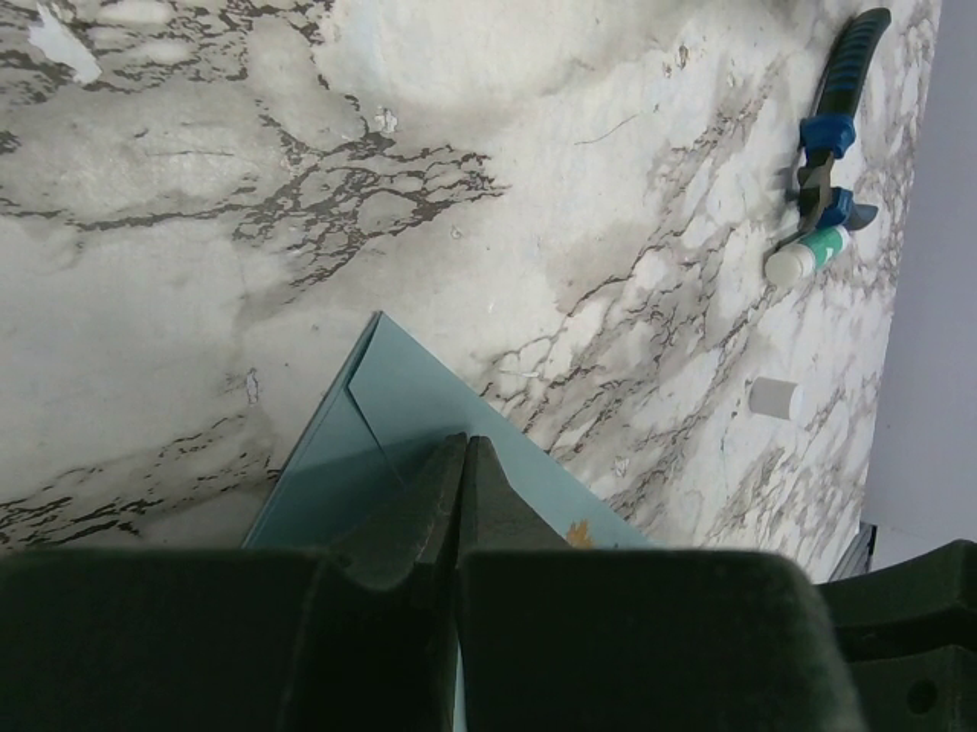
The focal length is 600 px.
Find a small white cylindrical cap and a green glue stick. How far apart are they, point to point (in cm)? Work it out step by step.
Small white cylindrical cap: at (774, 397), depth ≈ 30.8 cm
Green glue stick: at (796, 260), depth ≈ 28.6 cm
Offset across the image ≈ 6.7 cm
Depth offset = 30.8 - 28.6 = 2.2 cm
Distance = √(offset across the image² + depth offset²) = √(6.7² + 2.2²) = 7.1 cm
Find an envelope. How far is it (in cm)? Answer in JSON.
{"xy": [394, 403], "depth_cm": 13.6}
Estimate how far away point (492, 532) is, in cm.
8.5
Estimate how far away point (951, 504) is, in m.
0.616
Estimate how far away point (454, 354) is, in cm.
14.8
